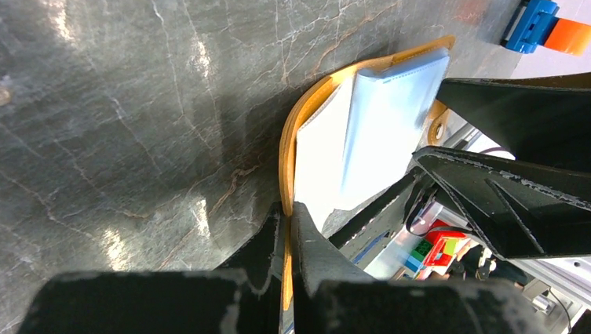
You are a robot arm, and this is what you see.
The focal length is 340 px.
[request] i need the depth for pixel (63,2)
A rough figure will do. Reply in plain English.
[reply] 6 centimeters or so.
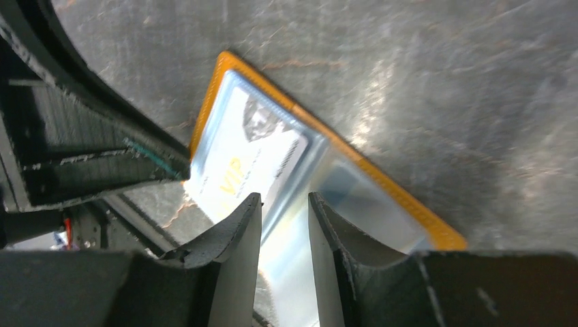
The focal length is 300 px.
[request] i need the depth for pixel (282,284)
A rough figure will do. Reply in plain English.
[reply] 18 centimeters or so.
